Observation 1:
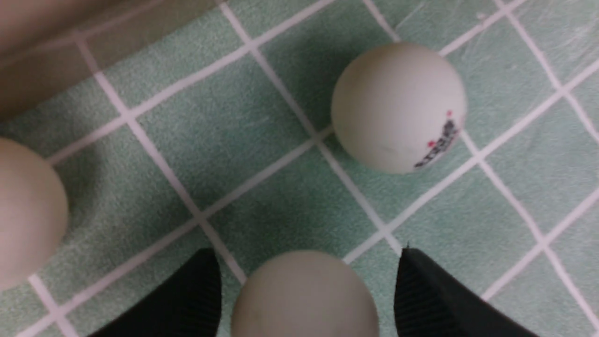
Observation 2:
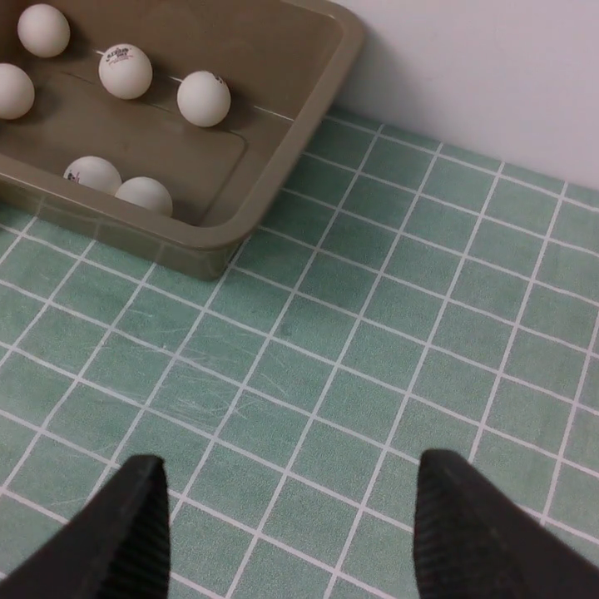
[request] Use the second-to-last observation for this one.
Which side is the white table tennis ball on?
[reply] right
